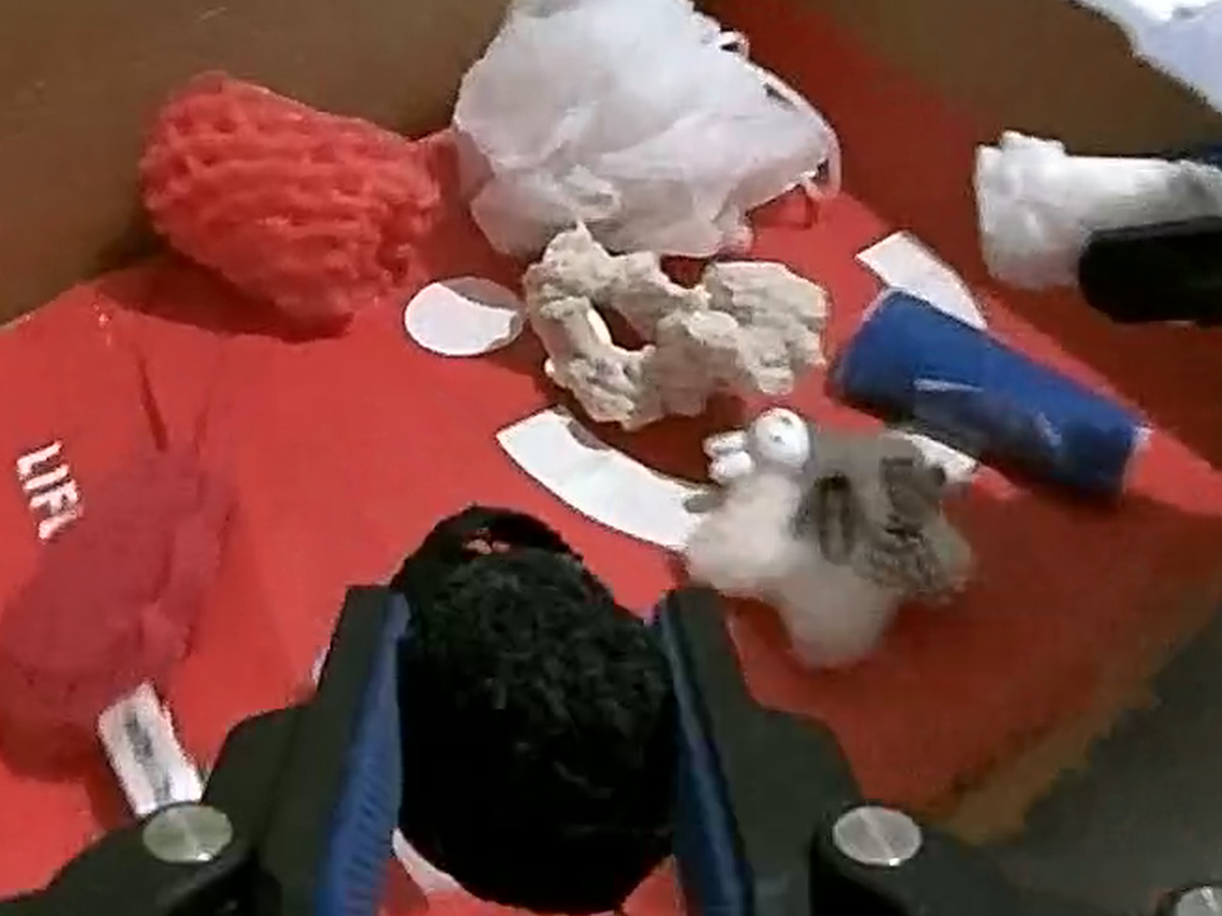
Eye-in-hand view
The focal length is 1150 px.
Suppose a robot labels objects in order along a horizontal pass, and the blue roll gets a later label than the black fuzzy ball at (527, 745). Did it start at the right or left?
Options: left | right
left
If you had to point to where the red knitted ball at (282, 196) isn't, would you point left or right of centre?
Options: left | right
right
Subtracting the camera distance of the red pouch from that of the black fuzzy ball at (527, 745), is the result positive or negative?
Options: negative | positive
negative
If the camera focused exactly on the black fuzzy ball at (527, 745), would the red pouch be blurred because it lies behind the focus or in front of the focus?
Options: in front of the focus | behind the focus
behind the focus
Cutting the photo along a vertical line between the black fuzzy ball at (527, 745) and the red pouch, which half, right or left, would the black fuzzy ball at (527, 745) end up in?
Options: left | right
right
